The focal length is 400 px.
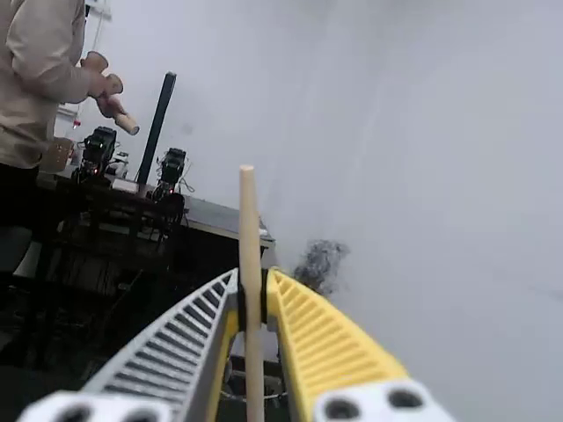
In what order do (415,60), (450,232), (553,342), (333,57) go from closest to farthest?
(553,342)
(450,232)
(415,60)
(333,57)

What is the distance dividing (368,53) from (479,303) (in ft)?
4.231

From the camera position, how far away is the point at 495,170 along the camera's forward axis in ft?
3.535

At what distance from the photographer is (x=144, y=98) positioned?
1948mm

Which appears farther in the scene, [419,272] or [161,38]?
[161,38]

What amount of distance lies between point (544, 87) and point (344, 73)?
1050mm

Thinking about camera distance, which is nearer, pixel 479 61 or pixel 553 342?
pixel 553 342

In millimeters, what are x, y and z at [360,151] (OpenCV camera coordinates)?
(397, -243, 1795)

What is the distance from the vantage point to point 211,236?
1731 mm

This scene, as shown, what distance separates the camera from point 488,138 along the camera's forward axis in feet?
3.708

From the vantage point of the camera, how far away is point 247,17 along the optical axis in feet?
6.533

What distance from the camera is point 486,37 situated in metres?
1.245

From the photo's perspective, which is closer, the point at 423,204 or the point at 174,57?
the point at 423,204

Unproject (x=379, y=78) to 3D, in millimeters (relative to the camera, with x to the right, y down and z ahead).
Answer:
(484, -571, 1803)

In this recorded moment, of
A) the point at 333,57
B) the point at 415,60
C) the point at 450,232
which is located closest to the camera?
the point at 450,232

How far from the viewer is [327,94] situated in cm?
196.9

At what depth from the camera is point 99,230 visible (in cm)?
138.7

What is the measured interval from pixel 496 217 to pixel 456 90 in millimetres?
487

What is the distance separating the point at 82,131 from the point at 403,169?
150.3 cm

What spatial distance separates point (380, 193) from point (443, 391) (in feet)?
2.436

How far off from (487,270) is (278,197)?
1172 millimetres

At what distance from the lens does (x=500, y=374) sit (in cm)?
91.8

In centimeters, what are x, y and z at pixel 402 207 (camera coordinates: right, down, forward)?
(46.4, 0.5, 142.2)
